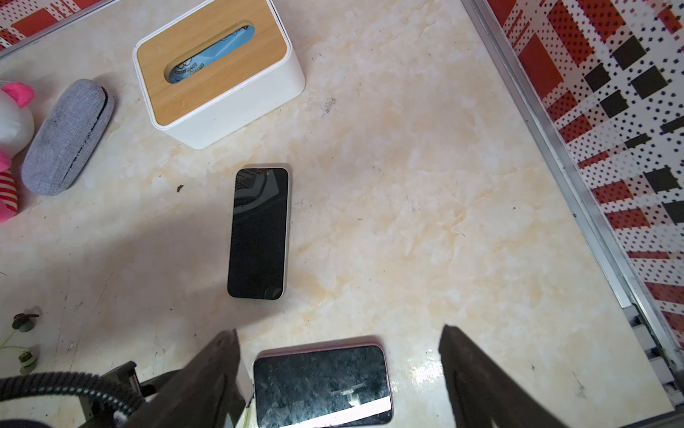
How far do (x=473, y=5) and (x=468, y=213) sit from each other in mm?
278

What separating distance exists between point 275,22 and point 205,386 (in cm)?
33.3

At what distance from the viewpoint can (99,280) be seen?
33.2 cm

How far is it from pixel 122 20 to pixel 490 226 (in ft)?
2.017

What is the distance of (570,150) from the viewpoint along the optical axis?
0.324 metres

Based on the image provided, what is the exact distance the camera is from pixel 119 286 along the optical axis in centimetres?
32.8

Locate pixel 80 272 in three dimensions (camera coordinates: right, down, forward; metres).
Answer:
(-0.354, 0.073, 0.337)

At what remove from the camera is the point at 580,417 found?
255 mm

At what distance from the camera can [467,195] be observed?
29.6 cm

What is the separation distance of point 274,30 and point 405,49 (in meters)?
0.167

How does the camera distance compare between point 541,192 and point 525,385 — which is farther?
point 541,192

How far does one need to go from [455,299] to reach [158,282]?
1.185 ft

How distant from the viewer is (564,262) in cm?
27.5

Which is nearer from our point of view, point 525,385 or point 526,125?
point 525,385

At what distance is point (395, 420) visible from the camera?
0.271m

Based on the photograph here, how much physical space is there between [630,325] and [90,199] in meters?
0.662

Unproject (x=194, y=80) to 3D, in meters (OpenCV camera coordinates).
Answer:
(-0.172, -0.144, 0.287)

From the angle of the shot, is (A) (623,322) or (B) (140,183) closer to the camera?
(A) (623,322)

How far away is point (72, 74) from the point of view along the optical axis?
390 millimetres

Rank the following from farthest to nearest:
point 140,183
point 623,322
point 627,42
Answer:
point 140,183
point 623,322
point 627,42

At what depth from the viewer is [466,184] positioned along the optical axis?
298 millimetres

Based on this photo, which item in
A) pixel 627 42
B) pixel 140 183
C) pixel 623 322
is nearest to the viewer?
pixel 627 42

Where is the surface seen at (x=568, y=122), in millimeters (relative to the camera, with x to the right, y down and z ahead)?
(275, -103, 312)
